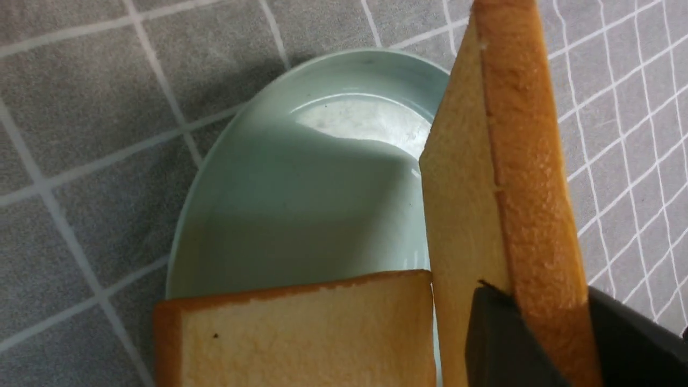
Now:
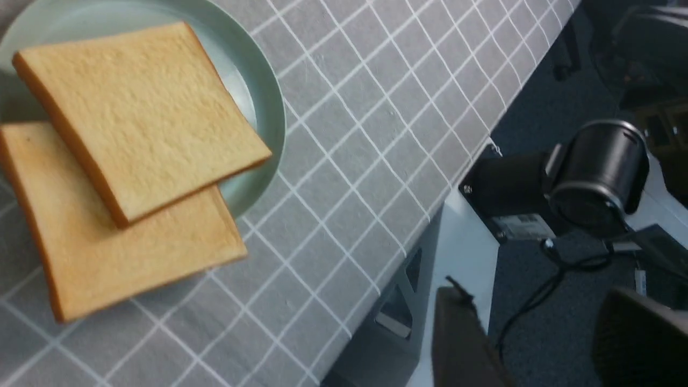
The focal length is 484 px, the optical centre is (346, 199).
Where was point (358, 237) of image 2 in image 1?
out of view
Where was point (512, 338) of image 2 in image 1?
out of view
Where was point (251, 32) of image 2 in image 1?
hidden
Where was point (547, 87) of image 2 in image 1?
hidden
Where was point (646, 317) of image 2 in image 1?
on the gripper
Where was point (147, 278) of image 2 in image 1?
out of view
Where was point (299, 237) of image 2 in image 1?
out of view
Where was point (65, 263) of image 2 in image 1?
out of view
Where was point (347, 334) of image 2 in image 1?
out of view
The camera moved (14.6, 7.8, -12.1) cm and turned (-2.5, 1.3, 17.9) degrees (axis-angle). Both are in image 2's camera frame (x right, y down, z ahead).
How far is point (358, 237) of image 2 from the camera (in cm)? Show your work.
Same point in image 1: out of view, so can't triangulate
Depth ≈ 43.9 cm
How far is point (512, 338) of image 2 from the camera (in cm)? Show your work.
Same point in image 1: out of view, so can't triangulate
Depth ≈ 175.1 cm
